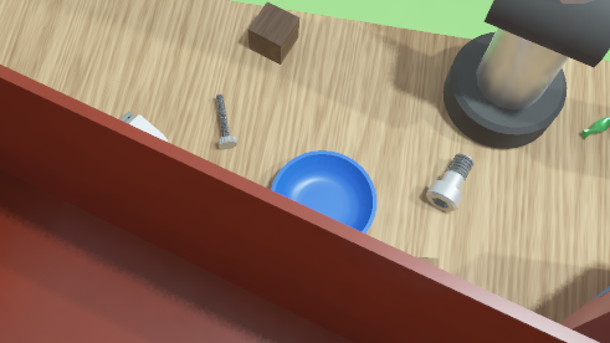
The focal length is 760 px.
What's the length of the vector from the block @ column 273, row 32 to the bolt @ column 226, row 137?
Answer: 91 millimeters
Judging from the image, how far is the surface at column 599, row 276 from the surface at column 301, row 170?
Answer: 231 millimeters
How far away from the viewer does the surface at column 423, row 101 sit?
Answer: 611 millimeters
Tell me the distance from the viewpoint to the bolt @ column 226, row 137.
Answer: 578 millimeters
From this vantage point, how far off is the block @ column 273, row 32?
Answer: 594 millimeters
How much extra distance from the camera does the surface at column 198, row 307 have compared with the surface at column 383, row 311?
Answer: 119 millimeters
What distance separates the surface at column 599, row 276 from the camera?
Answer: 565 millimeters
please estimate depth for the surface at column 503, row 107
Answer: 572 millimeters
